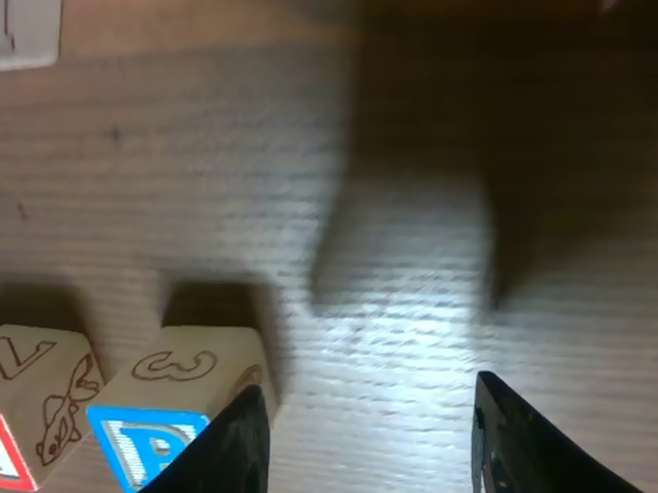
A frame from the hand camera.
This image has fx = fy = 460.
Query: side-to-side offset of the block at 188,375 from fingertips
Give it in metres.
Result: Left: 0.039 metres
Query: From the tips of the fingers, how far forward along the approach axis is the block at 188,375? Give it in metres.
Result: Around 0.013 metres
